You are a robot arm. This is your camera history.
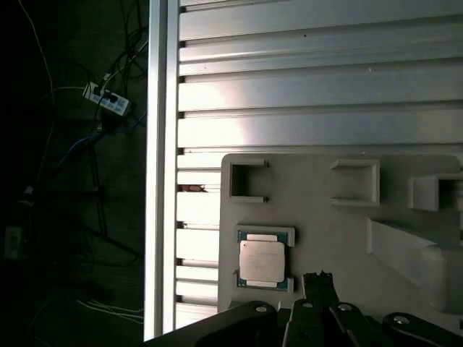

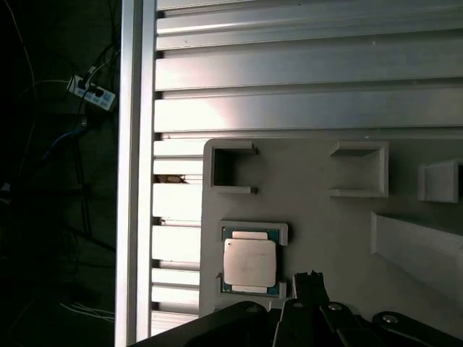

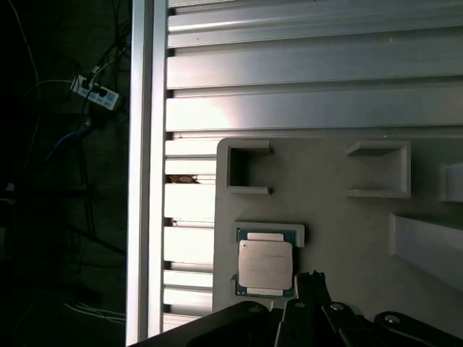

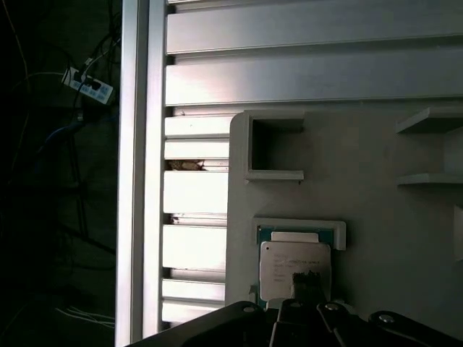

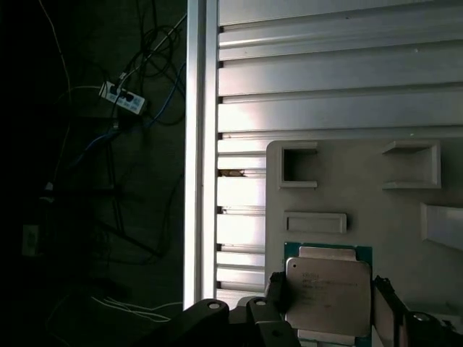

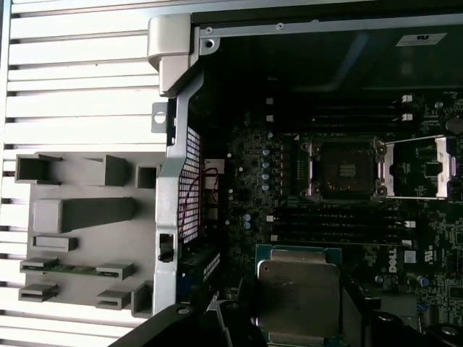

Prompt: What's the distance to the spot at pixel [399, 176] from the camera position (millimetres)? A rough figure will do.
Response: 315 millimeters

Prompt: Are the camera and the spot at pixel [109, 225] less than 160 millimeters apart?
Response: No

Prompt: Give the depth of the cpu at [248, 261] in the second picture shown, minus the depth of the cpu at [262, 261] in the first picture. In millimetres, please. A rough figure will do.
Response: -37 millimeters

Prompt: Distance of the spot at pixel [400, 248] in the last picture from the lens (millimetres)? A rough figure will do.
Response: 311 millimeters

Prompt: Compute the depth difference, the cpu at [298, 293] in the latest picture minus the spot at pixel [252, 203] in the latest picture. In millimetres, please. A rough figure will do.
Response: -197 millimeters

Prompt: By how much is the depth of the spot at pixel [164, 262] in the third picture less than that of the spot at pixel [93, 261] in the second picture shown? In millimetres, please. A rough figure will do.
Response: 943 millimeters

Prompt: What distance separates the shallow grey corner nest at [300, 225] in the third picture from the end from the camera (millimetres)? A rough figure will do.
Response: 179 millimeters

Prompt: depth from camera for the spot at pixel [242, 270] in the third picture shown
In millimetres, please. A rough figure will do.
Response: 232 millimeters

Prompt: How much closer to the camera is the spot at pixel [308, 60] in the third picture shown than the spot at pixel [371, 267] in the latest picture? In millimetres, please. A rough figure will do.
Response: 73 millimeters

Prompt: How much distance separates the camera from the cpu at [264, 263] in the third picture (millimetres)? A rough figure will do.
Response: 227 millimeters

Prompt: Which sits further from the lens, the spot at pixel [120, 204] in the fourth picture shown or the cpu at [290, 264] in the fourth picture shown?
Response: The spot at pixel [120, 204] in the fourth picture shown

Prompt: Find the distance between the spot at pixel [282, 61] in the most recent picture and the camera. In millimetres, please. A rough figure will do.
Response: 255 millimeters

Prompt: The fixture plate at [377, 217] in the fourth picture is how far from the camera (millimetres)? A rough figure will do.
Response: 180 millimeters

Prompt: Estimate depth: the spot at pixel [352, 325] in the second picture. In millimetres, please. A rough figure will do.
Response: 90 millimeters

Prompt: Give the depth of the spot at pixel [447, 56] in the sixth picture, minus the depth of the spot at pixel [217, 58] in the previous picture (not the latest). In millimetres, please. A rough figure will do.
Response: -67 millimeters

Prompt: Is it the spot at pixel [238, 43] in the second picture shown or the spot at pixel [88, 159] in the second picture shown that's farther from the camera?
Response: The spot at pixel [88, 159] in the second picture shown

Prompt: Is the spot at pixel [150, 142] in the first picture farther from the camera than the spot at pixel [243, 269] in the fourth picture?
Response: Yes

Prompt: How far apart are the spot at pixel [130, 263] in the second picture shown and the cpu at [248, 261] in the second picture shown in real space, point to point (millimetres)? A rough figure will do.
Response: 119 millimeters

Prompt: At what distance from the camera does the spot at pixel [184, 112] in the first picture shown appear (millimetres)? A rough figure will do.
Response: 313 millimeters

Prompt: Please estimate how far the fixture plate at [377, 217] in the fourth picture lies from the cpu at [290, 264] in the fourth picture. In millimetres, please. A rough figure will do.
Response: 63 millimeters

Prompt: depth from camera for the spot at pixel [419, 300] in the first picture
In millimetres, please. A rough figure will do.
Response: 251 millimeters

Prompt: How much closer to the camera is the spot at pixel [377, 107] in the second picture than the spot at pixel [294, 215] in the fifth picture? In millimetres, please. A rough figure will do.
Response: 35 millimeters

